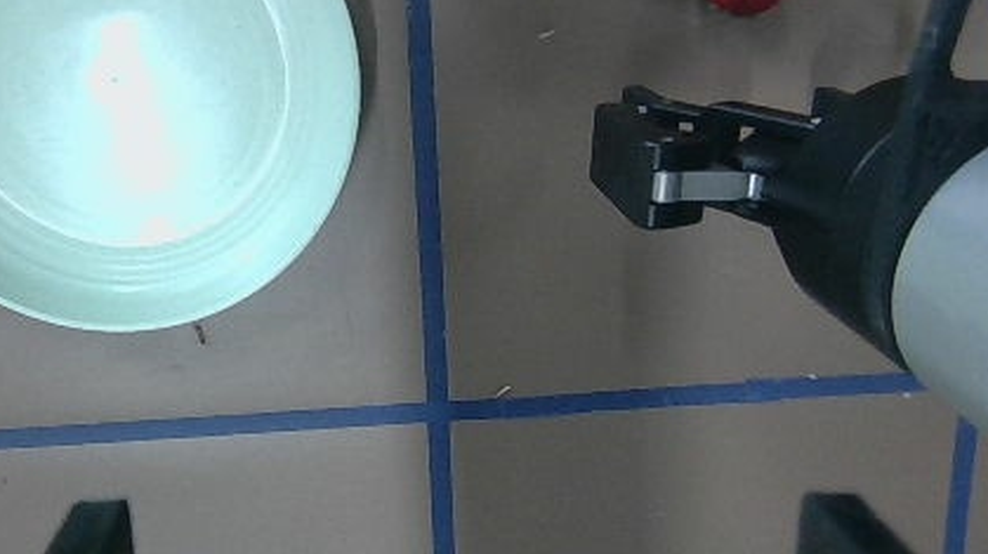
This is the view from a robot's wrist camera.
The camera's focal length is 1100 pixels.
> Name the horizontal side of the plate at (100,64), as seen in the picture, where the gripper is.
Right
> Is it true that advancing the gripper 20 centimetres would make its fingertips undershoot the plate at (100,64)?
Yep
